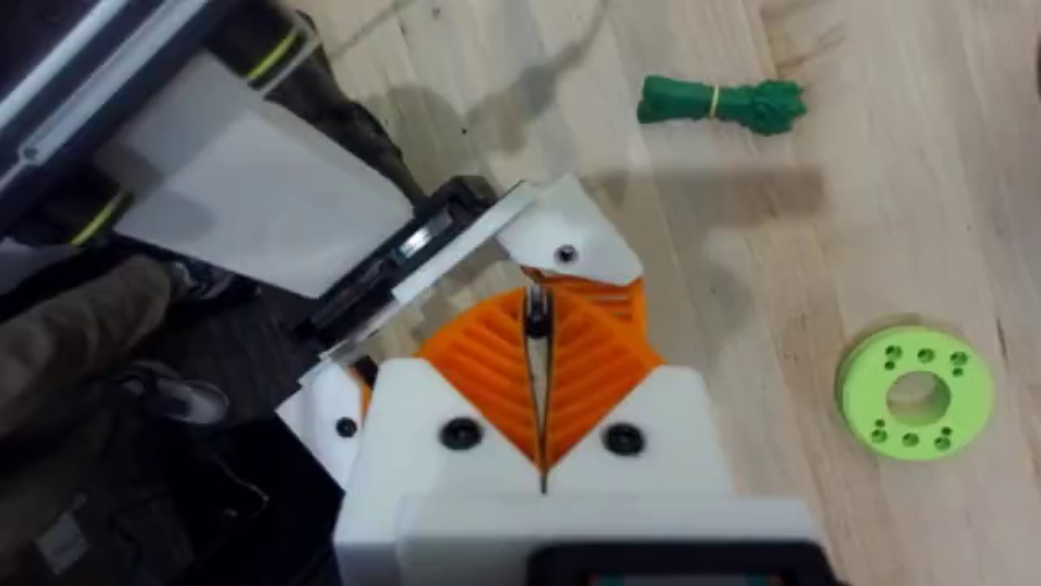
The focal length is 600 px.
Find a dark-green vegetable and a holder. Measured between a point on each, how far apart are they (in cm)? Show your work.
Dark-green vegetable: pixel (726, 103), depth ≈ 37.4 cm
Holder: pixel (968, 396), depth ≈ 37.9 cm
Gap across the image ≈ 24.3 cm
Depth gap = 37.9 − 37.4 = 0.5 cm
Distance = √(gap across the image² + depth gap²) = √(24.3² + 0.5²) = 24.3 cm
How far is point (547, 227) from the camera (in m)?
0.25
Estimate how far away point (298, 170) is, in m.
0.19
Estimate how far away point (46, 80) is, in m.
0.13
